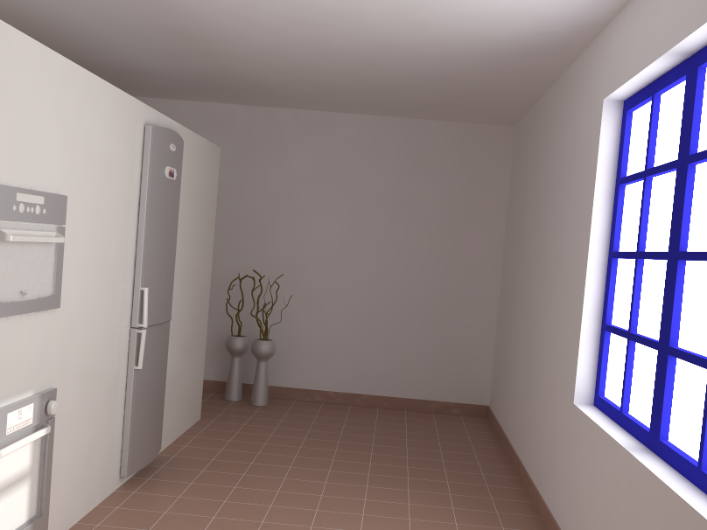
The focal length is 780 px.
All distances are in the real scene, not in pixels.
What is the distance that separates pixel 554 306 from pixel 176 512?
2268mm

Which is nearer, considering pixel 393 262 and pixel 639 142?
pixel 639 142

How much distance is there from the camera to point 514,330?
5.60 meters

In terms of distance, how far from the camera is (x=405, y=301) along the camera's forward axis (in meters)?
6.67

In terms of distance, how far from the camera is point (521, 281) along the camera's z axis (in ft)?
18.0

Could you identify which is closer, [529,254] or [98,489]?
[98,489]

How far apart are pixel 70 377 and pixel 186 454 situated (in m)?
1.60

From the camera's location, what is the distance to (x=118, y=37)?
4.73 meters

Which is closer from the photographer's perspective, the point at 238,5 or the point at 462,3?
the point at 462,3

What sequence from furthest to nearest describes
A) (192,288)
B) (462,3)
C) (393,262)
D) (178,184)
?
(393,262) > (192,288) > (178,184) > (462,3)

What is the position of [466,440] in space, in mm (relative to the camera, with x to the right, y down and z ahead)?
(844, 1306, 5727)

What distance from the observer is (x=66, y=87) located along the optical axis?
122 inches

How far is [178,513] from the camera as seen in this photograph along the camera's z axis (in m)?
3.75

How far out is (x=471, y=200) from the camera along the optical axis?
6625mm

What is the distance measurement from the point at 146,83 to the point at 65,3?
6.61 ft

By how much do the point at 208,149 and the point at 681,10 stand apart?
3.43m

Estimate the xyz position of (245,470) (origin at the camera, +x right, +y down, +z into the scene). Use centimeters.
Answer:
(-64, 121, 455)

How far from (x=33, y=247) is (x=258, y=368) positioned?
3.60m

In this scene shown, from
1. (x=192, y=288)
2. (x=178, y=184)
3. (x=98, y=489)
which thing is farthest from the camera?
(x=192, y=288)

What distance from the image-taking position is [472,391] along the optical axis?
6.65m

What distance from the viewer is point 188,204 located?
496 centimetres

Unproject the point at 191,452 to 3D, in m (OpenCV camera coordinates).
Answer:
(-1.01, 1.17, 4.82)

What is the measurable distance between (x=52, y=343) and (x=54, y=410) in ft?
0.88
